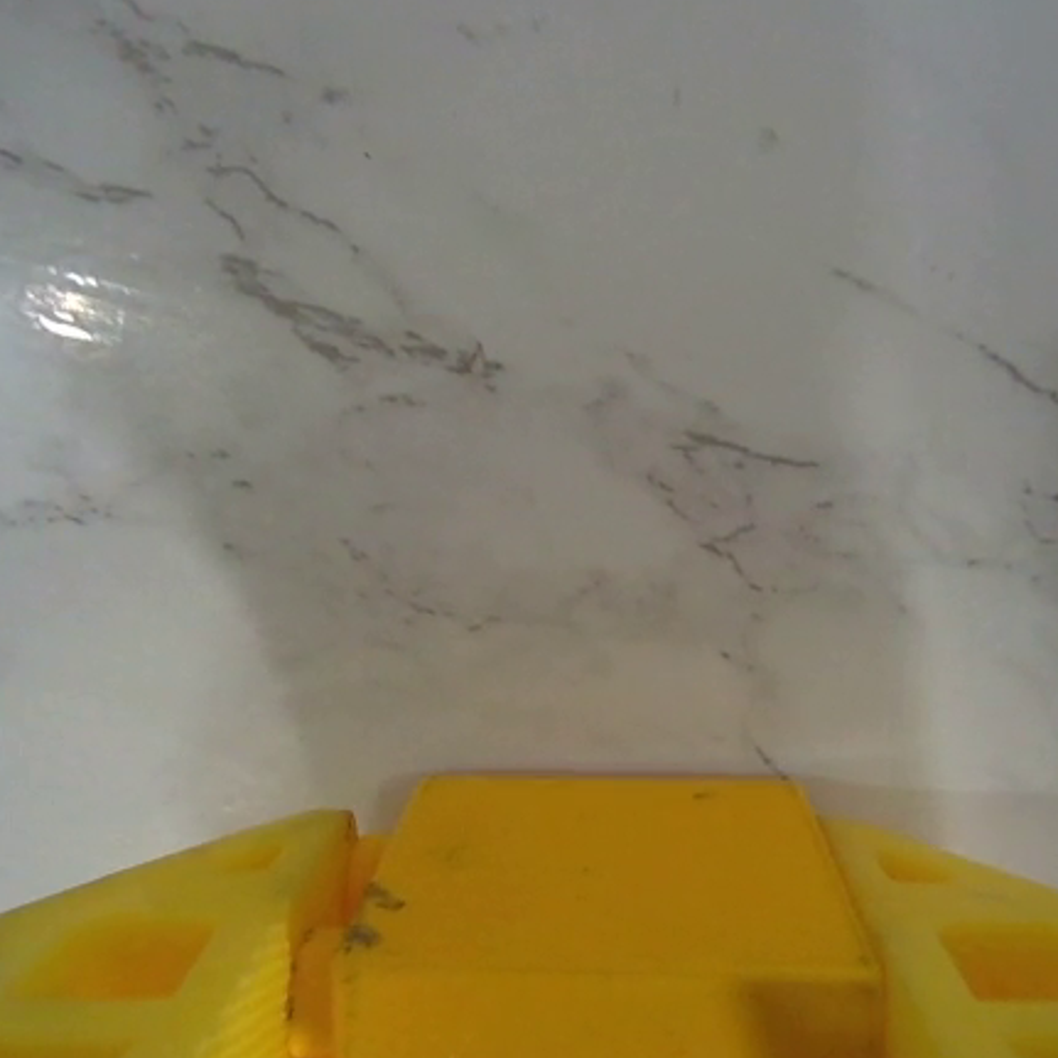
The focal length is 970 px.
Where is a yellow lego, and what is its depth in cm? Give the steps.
Pixel: (600, 897)
Endpoints: (354, 926), (865, 926)
Size in pixels = 865 - 354 = 511 px
Physical size: about 3.9 cm
Depth = focal length * physical size / size in pixels = 970 * 3.9 / 511 = 7.4 cm
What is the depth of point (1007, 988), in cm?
7.1
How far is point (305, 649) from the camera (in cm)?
10.0
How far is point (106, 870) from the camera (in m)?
0.104
